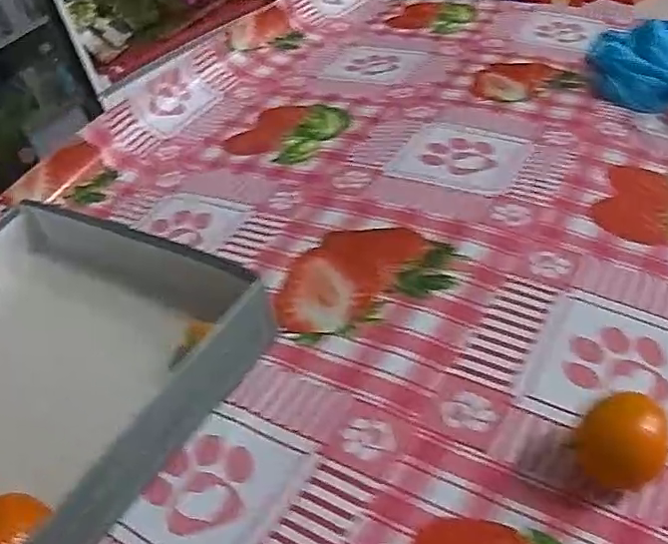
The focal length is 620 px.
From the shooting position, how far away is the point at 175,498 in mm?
221

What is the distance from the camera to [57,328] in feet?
1.022

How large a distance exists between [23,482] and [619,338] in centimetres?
27.0

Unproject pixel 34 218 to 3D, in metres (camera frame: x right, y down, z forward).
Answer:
(-0.192, -0.043, 0.365)

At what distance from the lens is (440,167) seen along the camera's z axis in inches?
14.24

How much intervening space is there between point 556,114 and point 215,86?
275 mm

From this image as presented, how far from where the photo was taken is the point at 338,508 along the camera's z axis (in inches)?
8.14

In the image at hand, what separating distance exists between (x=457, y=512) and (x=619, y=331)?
0.367 ft

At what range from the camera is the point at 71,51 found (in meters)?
1.400

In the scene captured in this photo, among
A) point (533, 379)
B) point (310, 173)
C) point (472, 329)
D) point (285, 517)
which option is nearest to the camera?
point (285, 517)

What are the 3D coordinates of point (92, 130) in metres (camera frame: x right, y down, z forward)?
(-0.175, -0.112, 0.425)

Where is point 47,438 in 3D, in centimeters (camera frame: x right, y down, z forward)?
(-13.2, 7.2, 25.2)

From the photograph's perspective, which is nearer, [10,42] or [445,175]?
[445,175]

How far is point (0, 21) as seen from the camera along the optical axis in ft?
4.197

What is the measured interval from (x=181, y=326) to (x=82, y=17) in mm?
1623

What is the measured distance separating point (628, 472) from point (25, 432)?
258mm

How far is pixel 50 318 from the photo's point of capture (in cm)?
31.9

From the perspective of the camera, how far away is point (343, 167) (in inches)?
14.96

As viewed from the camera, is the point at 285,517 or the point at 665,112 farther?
the point at 665,112

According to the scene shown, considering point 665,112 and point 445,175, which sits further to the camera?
point 665,112

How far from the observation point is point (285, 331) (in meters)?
0.280

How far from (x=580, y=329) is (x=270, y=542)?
15.7 cm

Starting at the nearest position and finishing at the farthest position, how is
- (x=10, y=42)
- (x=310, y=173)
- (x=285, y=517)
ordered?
(x=285, y=517) → (x=310, y=173) → (x=10, y=42)
